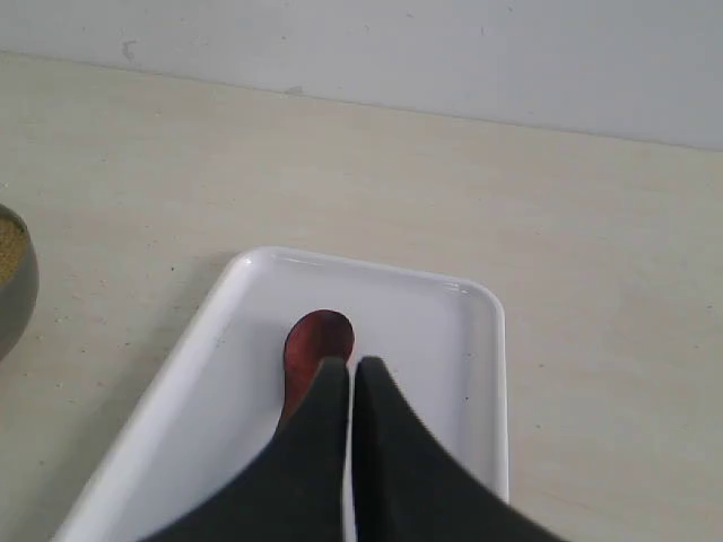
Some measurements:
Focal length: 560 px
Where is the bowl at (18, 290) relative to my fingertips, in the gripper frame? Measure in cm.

Left: 17.9 cm, then down: 5.4 cm, then forward: 17.3 cm.

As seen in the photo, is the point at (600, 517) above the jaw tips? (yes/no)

No.

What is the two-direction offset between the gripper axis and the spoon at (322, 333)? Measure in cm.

Left: 2.1 cm, then down: 10.0 cm.

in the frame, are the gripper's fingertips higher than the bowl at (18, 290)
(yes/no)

No.

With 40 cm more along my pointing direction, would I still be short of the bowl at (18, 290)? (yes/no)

No.

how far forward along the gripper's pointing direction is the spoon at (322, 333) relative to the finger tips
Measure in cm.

Roughly 20.6 cm.

